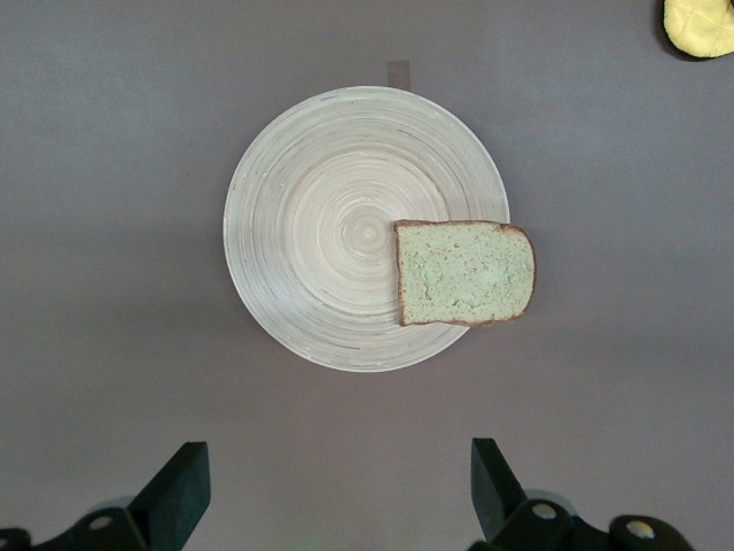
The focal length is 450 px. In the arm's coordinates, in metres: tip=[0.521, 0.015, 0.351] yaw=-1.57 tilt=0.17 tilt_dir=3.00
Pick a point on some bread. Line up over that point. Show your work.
Bread: pixel (465, 272)
Where the gripper would land: (368, 257)
Error right in the picture ≈ 0.101 m
Error up in the picture ≈ -0.009 m
Picture right, in the arm's axes = (cos(yaw), sin(yaw)) = (cos(-1.57), sin(-1.57)) = (0.001, -1.000)
Picture up, in the arm's axes = (-sin(yaw), cos(yaw)) = (1.000, 0.001)
Move = error right × picture right + error up × picture up = 0.101 × (0.001, -1.000) + (-0.009) × (1.000, 0.001) = (-0.009, -0.101) m
Target = tip + move = (0.521, 0.015) + (-0.009, -0.101) = (0.512, -0.086) m
Length of the move = √((-0.009)² + (-0.101)²) = 0.101 m
Lined up before the move (within 0.02 m)? 0.101 ≥ 0.02, so no
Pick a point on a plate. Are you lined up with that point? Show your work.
Plate: pixel (358, 160)
Where the gripper would land: (368, 257)
Error right in the picture ≈ -0.008 m
Error up in the picture ≈ 0.105 m
Picture right, in the arm's axes = (cos(yaw), sin(yaw)) = (cos(-1.57), sin(-1.57)) = (0.001, -1.000)
Picture up, in the arm's axes = (-sin(yaw), cos(yaw)) = (1.000, 0.001)
Move = error right × picture right + error up × picture up = -0.008 × (0.001, -1.000) + 0.105 × (1.000, 0.001) = (0.105, 0.008) m
Target = tip + move = (0.521, 0.015) + (0.105, 0.008) = (0.626, 0.023) m
Length of the move = √(0.105² + 0.008²) = 0.105 m
Lined up (within 0.02 m)? 0.105 ≥ 0.02, so no
